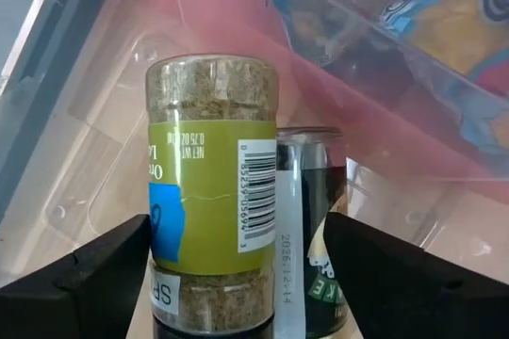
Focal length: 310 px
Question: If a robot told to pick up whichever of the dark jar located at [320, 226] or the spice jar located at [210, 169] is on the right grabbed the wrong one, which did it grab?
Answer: The spice jar

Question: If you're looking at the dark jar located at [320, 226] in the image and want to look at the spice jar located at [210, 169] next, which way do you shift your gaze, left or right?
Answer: Left

